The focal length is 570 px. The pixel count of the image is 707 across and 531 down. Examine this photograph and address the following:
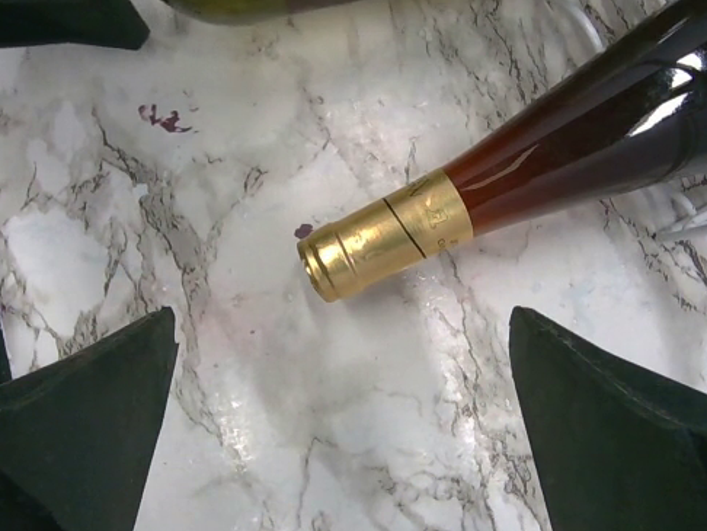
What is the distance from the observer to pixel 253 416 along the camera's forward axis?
0.248m

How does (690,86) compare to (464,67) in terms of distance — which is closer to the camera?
(690,86)

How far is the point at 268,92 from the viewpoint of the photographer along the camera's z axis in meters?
0.257

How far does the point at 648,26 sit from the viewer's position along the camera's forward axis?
0.209 metres

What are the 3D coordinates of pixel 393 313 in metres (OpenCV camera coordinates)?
(0.017, 0.021, 0.250)

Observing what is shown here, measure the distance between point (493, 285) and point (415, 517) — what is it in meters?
0.105

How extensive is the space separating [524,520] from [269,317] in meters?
0.140

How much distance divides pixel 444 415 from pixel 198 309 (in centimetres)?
11.6

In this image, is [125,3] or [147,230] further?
[147,230]

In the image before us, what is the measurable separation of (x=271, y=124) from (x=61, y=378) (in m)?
0.178

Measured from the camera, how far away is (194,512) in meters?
0.245

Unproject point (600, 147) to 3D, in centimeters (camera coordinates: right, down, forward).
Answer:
(8.7, -4.2, 19.9)

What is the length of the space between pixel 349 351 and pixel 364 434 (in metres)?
0.036

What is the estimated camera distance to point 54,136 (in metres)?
0.256

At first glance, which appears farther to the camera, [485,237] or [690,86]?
[485,237]

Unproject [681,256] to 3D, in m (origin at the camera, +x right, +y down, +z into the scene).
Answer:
(0.147, -0.004, 0.252)

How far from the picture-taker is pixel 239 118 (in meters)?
0.256

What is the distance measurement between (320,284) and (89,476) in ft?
0.385

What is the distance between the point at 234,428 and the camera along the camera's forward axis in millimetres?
247

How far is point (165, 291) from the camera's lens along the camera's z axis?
9.89 inches

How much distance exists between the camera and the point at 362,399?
0.248m
